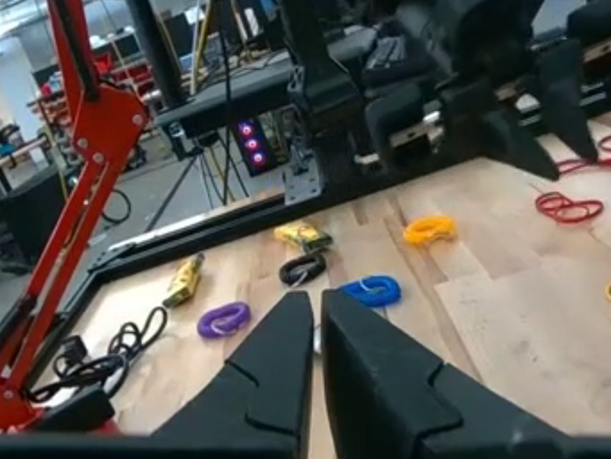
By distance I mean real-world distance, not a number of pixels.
Between the point at 574,167 and the point at 608,174, the distance is 4.3 centimetres.
The scene depth at the point at 574,167 is 61.5 centimetres.
The image puts the point at 432,146 at a depth of 42.3 centimetres.
The distance from the camera to the point at 525,230 is 53.2 centimetres.
From the camera, the point at 199,241 is more distant than the point at 459,346 by 37.4 centimetres.
